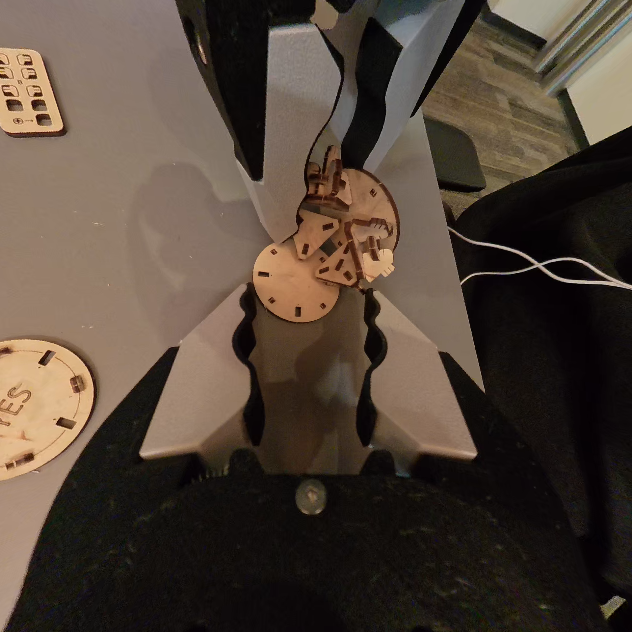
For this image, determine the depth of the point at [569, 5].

approximately 193.7 centimetres

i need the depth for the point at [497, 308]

approximately 20.5 centimetres

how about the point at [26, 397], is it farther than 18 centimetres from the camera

no

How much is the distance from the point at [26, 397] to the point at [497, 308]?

approximately 27.8 centimetres

